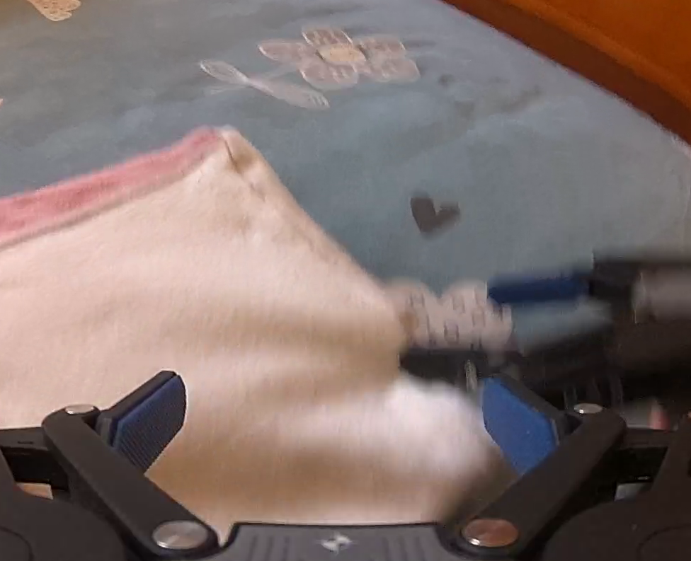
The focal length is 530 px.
- the blue floral bedspread at pixel <115, 60>/the folded cream-and-pink fleece garment at pixel <144, 293> farther from lens: The blue floral bedspread.
- pixel <576, 68>/pixel <440, 197> farther from lens: Pixel <576, 68>.
- pixel <178, 392>/pixel <244, 404> farther from lens: Pixel <244, 404>.
- pixel <260, 166>/pixel <134, 114> farther from lens: Pixel <134, 114>.
